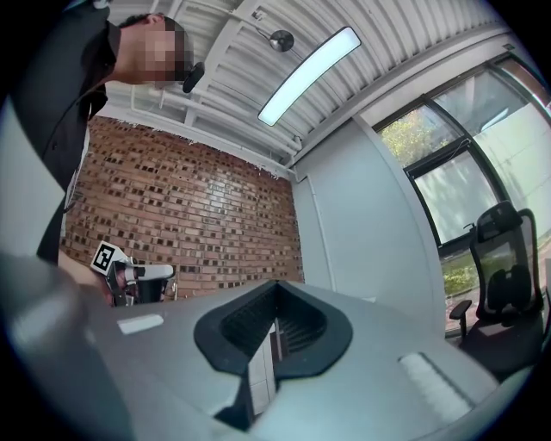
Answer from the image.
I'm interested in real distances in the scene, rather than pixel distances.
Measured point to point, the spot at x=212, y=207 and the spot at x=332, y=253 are 1.314 m apart.
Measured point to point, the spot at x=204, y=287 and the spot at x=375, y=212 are 1.602 m apart.
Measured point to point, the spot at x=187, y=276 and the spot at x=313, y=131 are 2.302 m apart.
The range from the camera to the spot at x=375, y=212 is 1.037 m.
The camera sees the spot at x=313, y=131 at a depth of 1.711 m.
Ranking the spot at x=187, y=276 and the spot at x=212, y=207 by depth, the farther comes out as the spot at x=212, y=207.
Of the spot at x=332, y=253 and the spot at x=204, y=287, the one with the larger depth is the spot at x=332, y=253.
